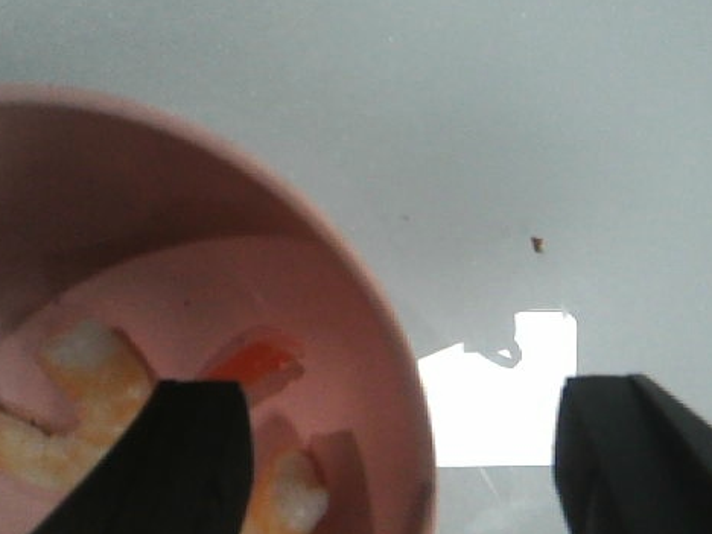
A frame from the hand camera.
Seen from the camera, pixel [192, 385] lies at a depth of 10.7 centimetres.
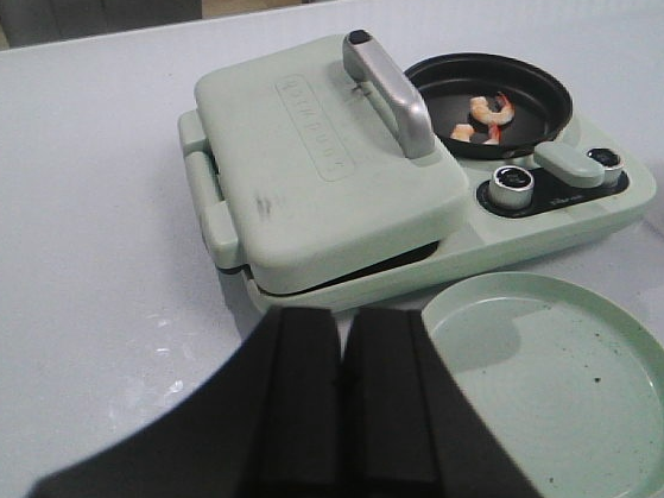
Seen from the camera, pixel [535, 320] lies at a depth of 45.8 centimetres.
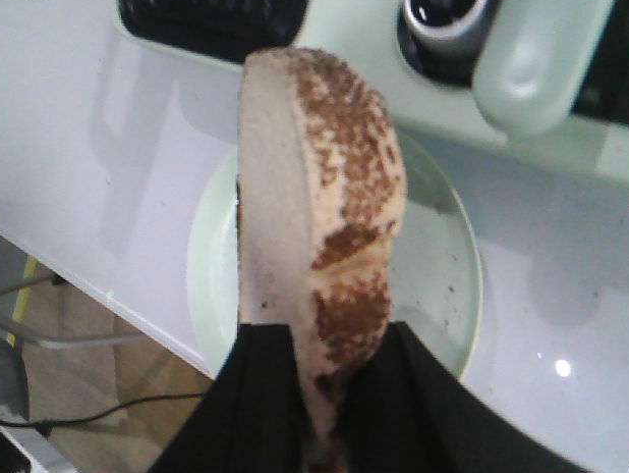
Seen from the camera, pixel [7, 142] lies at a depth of 44.6 centimetres.
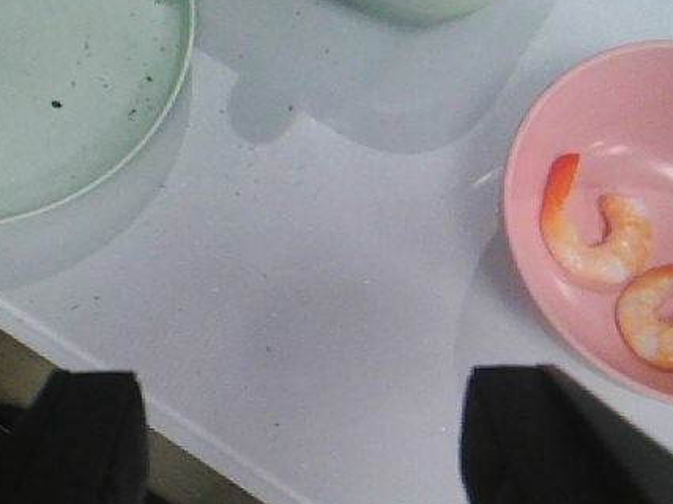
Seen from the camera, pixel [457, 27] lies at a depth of 36.0 centimetres.
